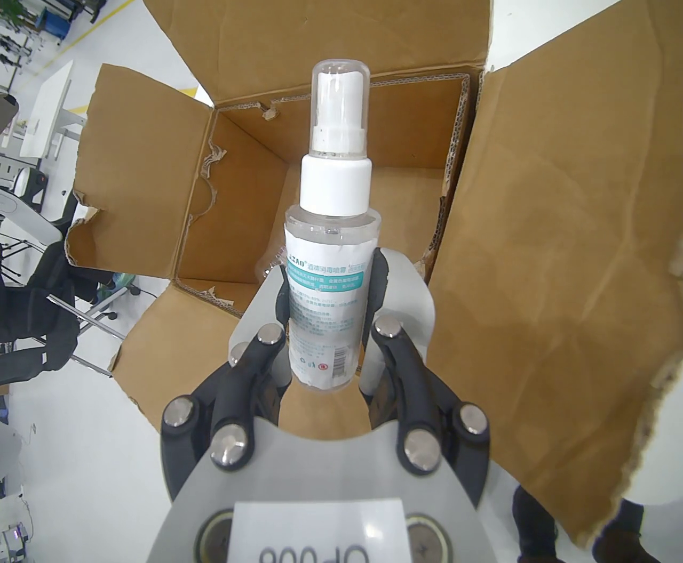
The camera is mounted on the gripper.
**If the robot kept only the right half of the image, would the part of the cardboard box at [577, 104] still be visible?
a) no b) yes**
b

**With pixel x increasing to the right, is the cardboard box at [577, 104]'s x-coordinate minus the image centre's x positive or negative?
a) positive b) negative**
a

